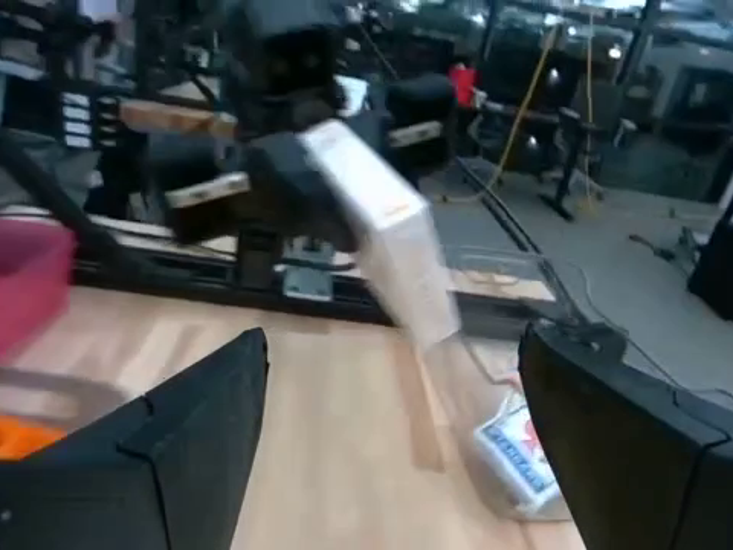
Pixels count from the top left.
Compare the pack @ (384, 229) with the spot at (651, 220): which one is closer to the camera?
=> the pack @ (384, 229)
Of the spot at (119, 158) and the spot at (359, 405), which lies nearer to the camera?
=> the spot at (359, 405)
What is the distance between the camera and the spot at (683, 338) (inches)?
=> ~101 inches
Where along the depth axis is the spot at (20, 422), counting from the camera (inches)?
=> ~11 inches
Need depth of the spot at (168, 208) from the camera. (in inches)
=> ~11 inches
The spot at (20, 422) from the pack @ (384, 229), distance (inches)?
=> ~10 inches
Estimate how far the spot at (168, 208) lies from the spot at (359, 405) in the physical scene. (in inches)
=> ~10 inches
